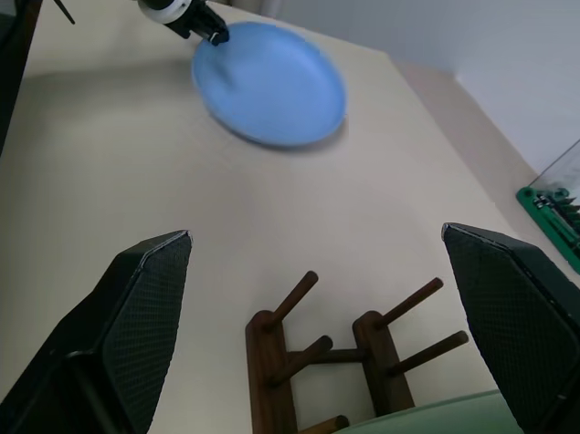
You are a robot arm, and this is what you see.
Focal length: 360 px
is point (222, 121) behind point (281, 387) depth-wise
yes

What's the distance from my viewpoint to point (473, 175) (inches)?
22.0

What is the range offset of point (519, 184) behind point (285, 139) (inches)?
7.6

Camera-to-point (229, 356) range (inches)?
9.9

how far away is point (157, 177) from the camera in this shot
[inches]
12.7

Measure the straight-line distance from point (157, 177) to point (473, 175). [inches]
18.4

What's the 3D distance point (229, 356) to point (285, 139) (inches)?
9.7

